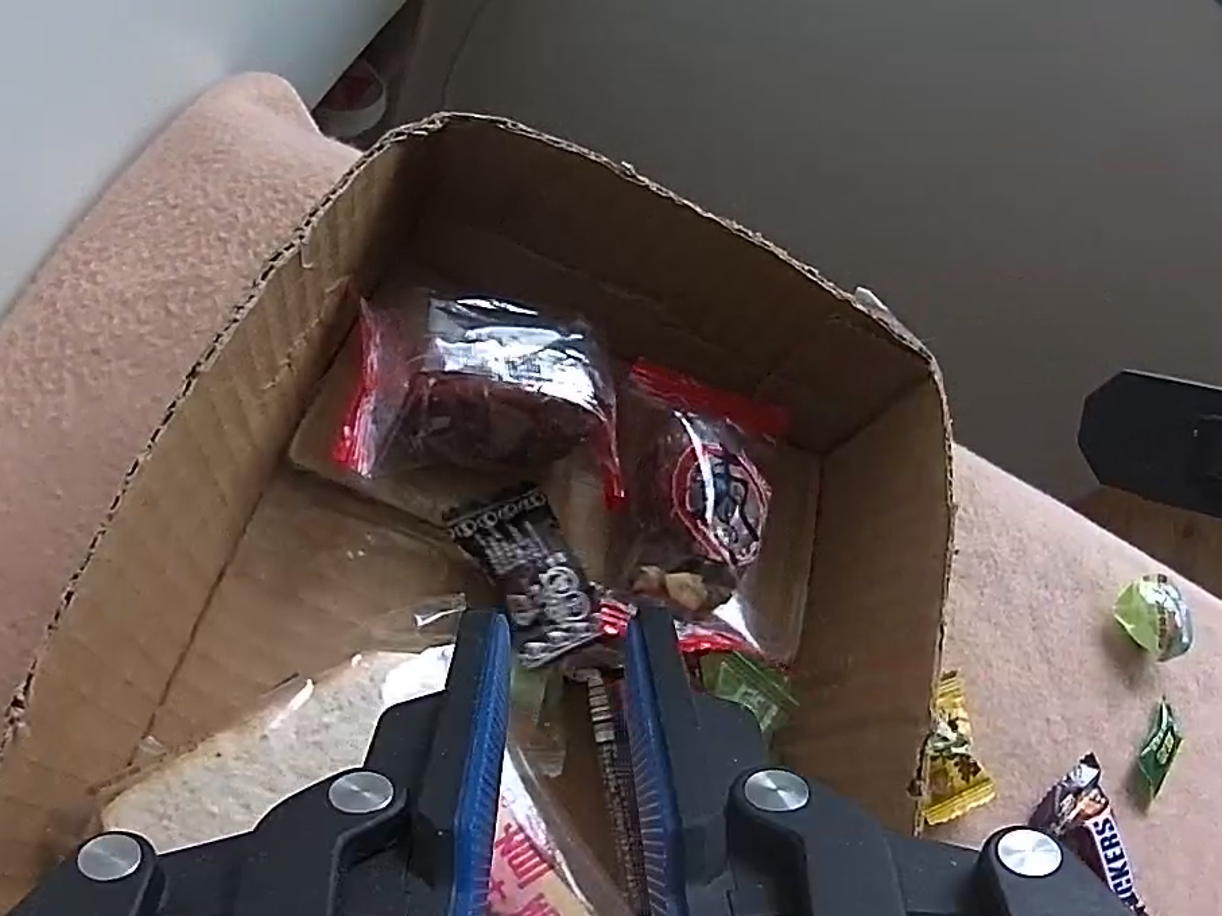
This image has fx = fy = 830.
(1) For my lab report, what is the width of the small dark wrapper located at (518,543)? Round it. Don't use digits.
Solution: two centimetres
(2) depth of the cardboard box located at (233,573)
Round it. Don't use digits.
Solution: nineteen centimetres
